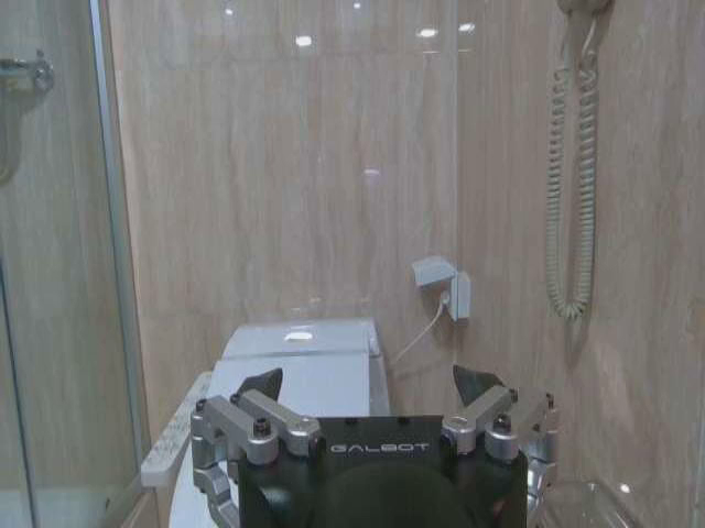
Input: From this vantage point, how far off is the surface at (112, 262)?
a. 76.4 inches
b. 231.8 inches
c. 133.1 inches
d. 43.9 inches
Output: d
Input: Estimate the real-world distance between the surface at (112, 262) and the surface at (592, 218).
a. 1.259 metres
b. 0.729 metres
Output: a
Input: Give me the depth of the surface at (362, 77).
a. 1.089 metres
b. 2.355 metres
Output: a
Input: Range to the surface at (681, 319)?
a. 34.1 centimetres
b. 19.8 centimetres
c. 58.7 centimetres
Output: a
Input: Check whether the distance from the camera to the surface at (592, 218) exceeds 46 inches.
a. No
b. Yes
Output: a
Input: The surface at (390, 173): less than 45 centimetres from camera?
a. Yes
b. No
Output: b
